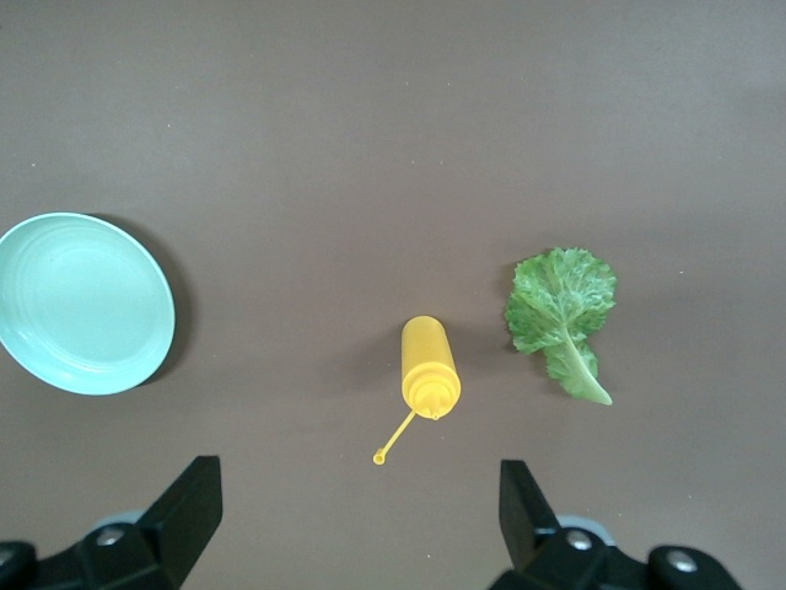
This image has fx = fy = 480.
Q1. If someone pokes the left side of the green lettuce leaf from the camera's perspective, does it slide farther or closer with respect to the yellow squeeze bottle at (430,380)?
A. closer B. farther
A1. B. farther

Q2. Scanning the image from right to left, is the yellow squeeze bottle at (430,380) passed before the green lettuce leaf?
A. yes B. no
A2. B. no

